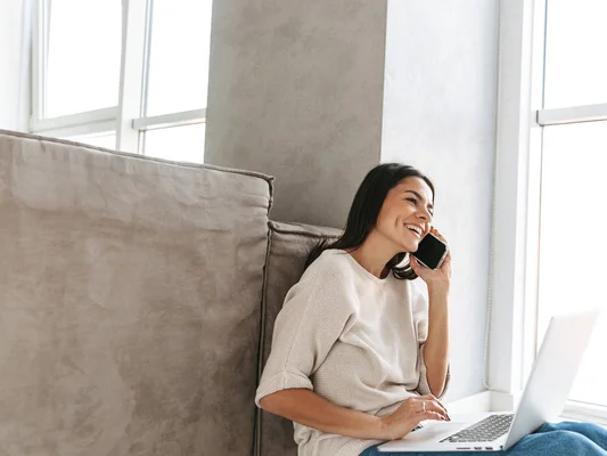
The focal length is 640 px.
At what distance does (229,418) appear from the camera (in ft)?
4.58

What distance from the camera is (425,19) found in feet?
6.04

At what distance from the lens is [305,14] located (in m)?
1.90

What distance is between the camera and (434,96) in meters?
1.89

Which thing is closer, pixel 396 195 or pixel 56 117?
pixel 396 195

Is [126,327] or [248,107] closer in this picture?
[126,327]

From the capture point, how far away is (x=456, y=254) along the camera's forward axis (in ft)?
6.35

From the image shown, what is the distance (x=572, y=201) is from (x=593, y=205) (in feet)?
0.23

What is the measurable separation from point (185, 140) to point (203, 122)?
6.0 inches

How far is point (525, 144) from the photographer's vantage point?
2087mm

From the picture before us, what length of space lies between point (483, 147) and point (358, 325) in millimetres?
999

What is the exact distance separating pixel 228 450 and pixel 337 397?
290 mm

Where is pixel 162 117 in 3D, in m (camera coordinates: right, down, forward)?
(-0.61, -0.48, 2.78)

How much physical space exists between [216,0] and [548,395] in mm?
1640

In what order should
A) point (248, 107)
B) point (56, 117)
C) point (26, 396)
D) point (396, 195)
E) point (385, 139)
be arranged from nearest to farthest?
point (26, 396) → point (396, 195) → point (385, 139) → point (248, 107) → point (56, 117)

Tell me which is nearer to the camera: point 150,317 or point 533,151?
point 150,317

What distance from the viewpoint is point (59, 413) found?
1109mm

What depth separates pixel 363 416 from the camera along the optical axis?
125cm

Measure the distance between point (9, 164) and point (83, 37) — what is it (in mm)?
2624

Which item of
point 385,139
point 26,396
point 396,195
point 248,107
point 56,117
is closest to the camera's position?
point 26,396

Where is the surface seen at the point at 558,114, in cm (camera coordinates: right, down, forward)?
(82, -36, 205)

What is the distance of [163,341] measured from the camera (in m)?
1.27

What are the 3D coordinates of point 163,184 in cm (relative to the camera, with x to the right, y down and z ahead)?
(-28, -9, 127)
